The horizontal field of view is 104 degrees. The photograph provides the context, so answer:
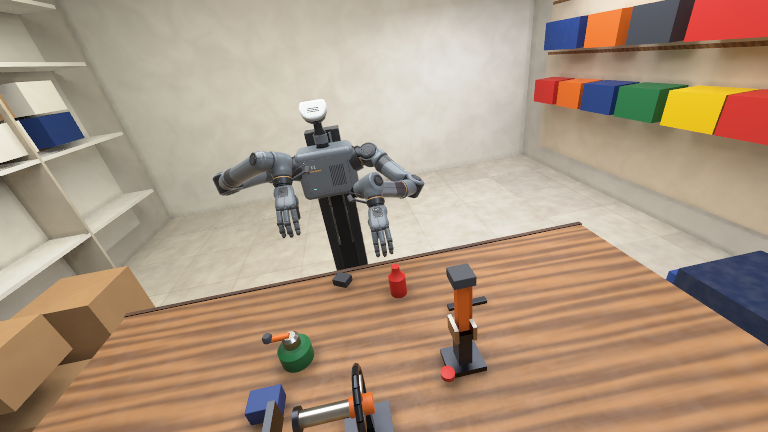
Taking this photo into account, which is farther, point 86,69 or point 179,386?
point 86,69

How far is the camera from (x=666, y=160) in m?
2.499

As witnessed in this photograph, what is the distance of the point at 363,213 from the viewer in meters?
3.584

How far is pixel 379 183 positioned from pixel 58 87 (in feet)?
12.297

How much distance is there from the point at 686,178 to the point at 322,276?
114.88 inches

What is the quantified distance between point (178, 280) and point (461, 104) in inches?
153.91

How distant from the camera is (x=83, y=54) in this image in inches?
128.75

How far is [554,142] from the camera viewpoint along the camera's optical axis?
150.13 inches

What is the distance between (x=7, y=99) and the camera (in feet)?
7.447

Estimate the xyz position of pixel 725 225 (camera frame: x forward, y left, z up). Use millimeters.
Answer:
(2195, -2481, -69)

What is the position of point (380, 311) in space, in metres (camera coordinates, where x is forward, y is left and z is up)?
(1.023, 0.012, -0.323)

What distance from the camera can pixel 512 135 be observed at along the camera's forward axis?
4453 millimetres

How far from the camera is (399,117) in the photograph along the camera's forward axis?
13.429 ft

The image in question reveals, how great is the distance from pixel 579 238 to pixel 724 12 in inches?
71.96

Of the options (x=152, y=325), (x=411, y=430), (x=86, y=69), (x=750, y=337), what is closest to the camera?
(x=411, y=430)

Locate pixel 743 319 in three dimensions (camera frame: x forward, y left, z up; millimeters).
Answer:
(1257, -1496, -431)

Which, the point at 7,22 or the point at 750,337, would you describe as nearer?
the point at 750,337

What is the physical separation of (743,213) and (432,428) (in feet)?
9.066

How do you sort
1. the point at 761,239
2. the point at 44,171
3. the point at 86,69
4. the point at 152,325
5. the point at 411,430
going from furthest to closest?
the point at 86,69, the point at 44,171, the point at 761,239, the point at 152,325, the point at 411,430

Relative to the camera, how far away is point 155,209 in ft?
12.936

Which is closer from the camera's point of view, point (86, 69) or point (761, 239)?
point (761, 239)

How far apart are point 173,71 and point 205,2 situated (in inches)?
33.13

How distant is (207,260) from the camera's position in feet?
10.234
